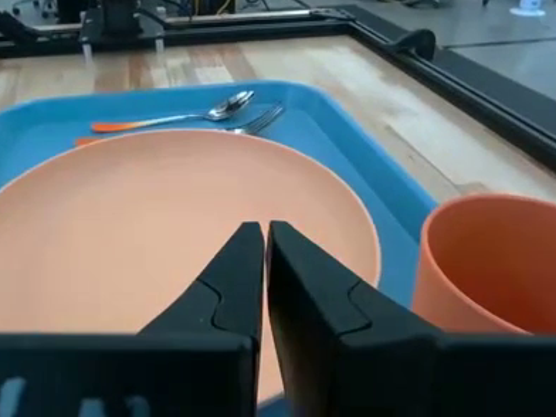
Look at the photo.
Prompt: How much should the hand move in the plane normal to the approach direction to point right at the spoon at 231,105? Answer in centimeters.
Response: The gripper should go 0.5 centimeters to the right and 5.5 centimeters down.

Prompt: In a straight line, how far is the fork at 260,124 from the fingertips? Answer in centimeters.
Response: 35.9 centimeters from the fingertips.

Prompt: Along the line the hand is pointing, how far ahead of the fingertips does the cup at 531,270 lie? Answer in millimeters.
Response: Around 83 millimeters forward.

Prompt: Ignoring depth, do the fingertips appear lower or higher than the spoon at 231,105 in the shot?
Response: The fingertips are lower in the shot.

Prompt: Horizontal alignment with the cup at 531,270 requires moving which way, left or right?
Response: My answer: right.

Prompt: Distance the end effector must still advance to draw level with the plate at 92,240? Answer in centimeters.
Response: 18.0 centimeters from the fingertips.

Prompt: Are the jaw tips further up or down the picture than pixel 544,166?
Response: The jaw tips are further down in the picture.

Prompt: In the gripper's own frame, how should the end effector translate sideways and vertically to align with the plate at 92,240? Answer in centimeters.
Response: In gripper coordinates, pointing the fingers straight at the plate at 92,240 calls for a shift of 9.5 centimeters to the left and 10.2 centimeters down.

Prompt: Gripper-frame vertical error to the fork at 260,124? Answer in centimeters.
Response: For the arm to point straight at the fork at 260,124, its up/down shift in the gripper frame is 6.7 centimeters down.

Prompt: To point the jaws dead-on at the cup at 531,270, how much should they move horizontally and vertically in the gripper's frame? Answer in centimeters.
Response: Aligning the claw with the cup at 531,270 in the gripper's frame takes 13.2 centimeters to the right and 6.2 centimeters down.

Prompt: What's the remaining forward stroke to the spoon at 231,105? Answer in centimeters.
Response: Still 37.7 centimeters.

